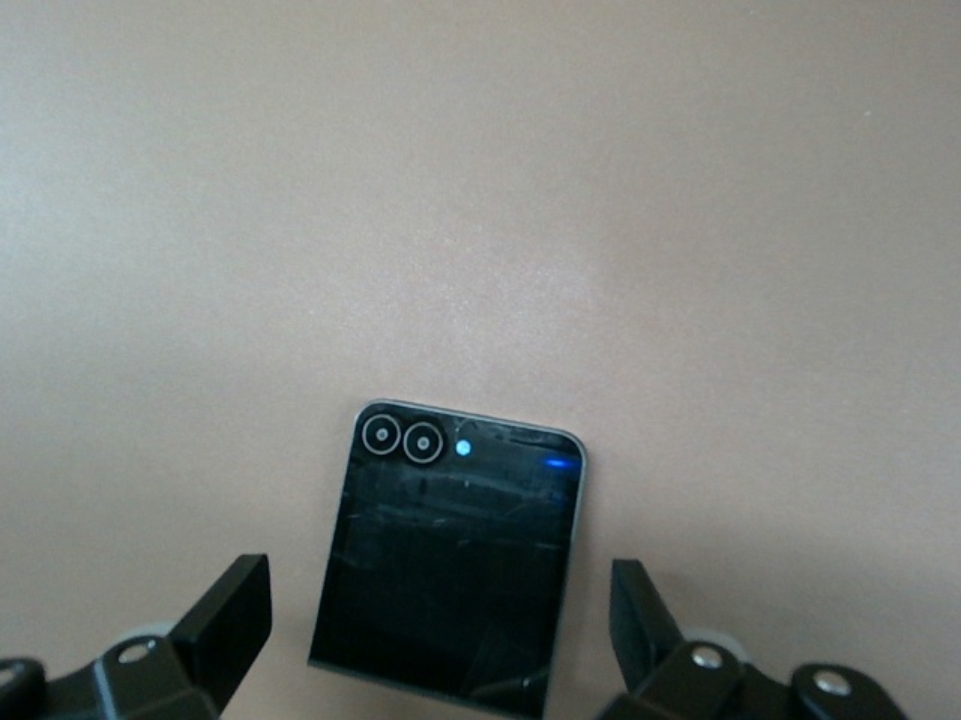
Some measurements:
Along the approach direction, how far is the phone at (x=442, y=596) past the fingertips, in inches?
~0.6 inches

